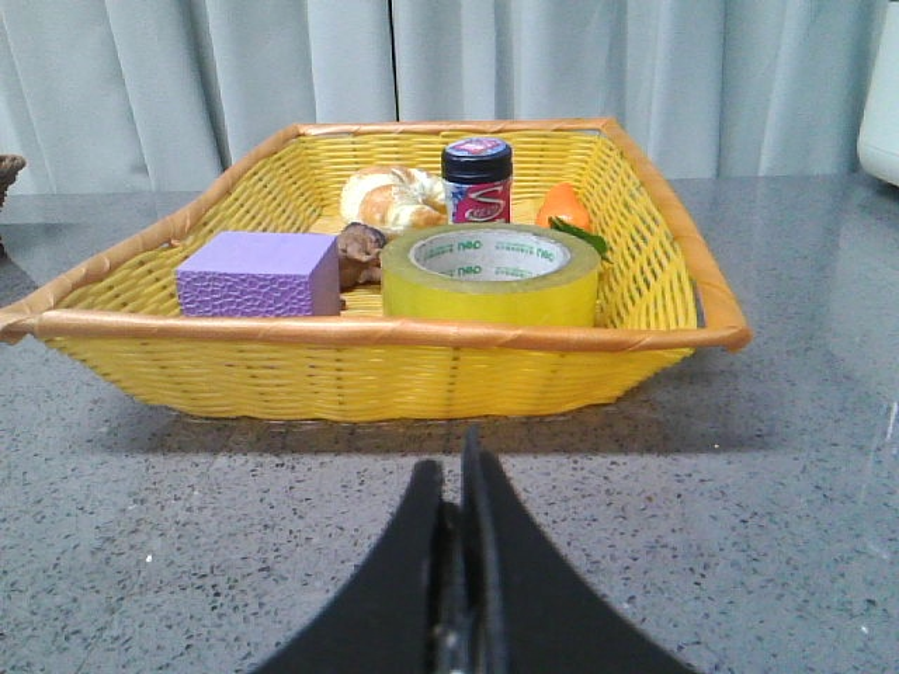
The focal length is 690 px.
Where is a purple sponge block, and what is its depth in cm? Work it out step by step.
Pixel: (245, 273)
Endpoints: (177, 274), (337, 274)
Size in the image = 337 - 177 = 160 px
True size ≈ 7.6 cm
Depth = focal length * true size / size in the image = 690 * 7.6 / 160 = 32.8 cm
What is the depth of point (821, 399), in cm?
31.7
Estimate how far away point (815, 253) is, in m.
0.50
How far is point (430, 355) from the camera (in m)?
0.27
